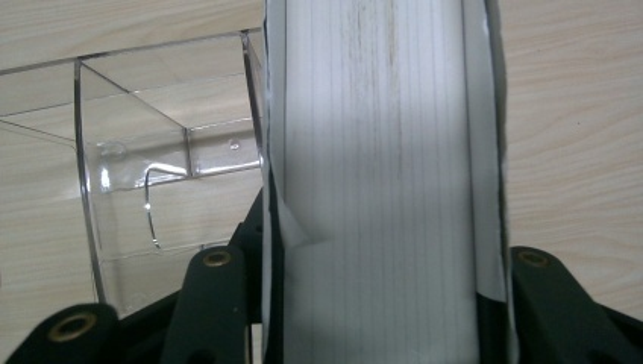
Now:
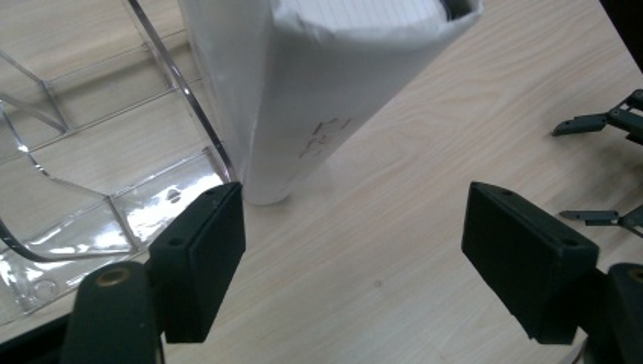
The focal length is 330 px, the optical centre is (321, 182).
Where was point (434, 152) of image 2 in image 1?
hidden
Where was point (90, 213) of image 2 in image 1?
[185, 249]
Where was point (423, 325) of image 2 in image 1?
out of view
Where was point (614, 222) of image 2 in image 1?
out of view
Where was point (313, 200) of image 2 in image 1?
hidden
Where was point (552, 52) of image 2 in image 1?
out of view
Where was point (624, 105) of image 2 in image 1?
out of view
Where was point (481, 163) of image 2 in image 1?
hidden
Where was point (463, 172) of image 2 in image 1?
hidden
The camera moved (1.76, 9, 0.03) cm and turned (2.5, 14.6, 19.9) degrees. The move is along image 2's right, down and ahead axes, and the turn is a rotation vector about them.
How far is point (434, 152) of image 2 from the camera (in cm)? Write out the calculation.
Same point in image 1: hidden, so can't triangulate
Depth ~ 29.9 cm
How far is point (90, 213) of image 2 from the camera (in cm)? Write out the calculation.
Same point in image 1: (185, 249)
Lens distortion: small
With the camera's turn undone = (185, 249) rotated by (-2.5, -14.6, -19.9) degrees = (113, 340)
Parallax in y = 340 - 213 = 127 px
Pixels from centre = 340 - 182 = 158 px
Depth = (focal length * move down - pixels from centre * move ahead) / parallax = (330 * 9 - 158 * 0.03) / 127 = (2970 - 4.74) / 127 = 2965.26 / 127 = 23.3 cm
